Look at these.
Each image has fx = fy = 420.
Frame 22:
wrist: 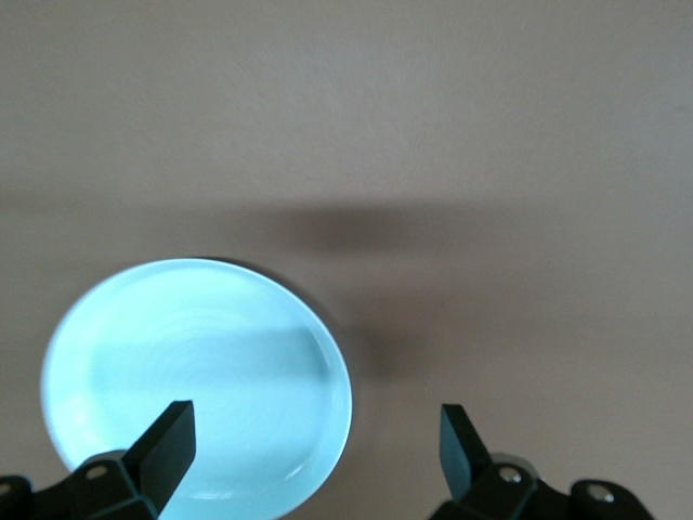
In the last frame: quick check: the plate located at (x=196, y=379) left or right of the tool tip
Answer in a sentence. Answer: For the plate located at (x=196, y=379), it's left.
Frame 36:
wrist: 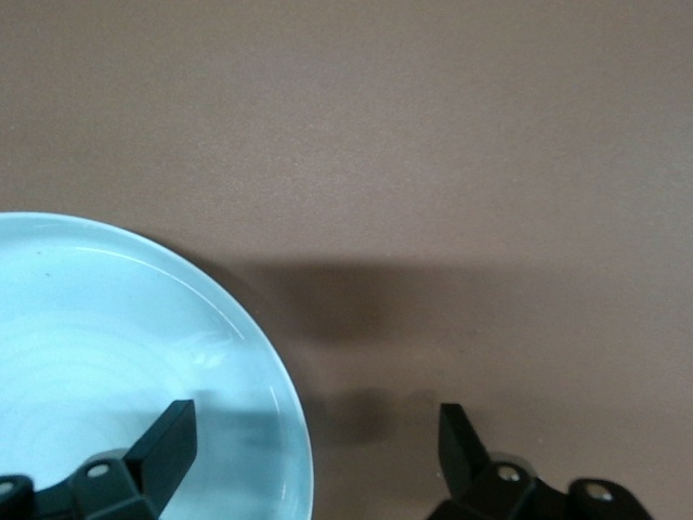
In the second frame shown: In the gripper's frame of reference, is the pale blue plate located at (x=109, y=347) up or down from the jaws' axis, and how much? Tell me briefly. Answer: Estimate: 2.9 centimeters up.
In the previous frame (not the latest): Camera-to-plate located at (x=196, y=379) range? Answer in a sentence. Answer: Its depth is about 26.6 centimeters.
